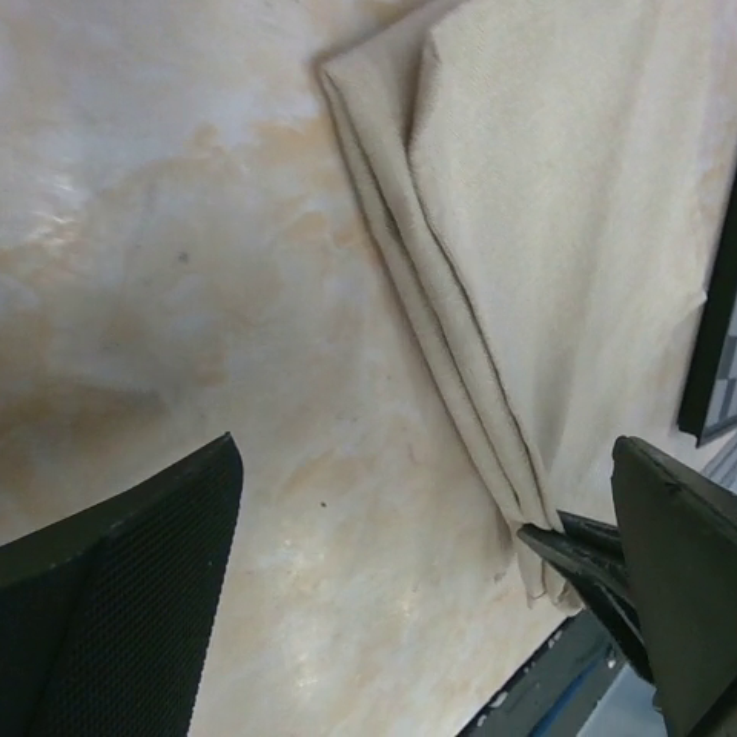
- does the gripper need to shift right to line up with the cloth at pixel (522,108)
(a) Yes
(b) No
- (a) Yes
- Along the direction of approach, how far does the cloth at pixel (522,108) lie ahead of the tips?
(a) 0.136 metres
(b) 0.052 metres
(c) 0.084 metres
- (a) 0.136 metres
